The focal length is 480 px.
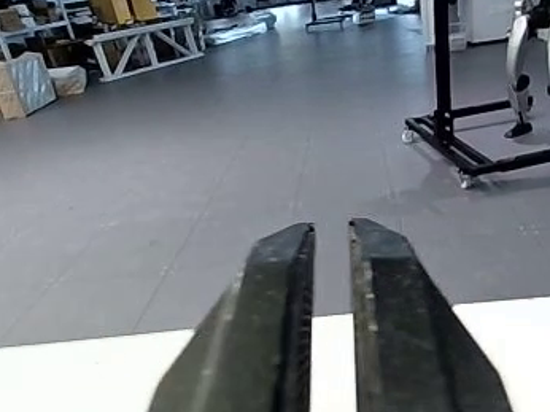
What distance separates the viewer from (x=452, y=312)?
0.214ft

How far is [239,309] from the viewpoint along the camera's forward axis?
68 mm

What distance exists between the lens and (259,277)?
0.241 feet

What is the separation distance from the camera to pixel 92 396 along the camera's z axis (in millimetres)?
414
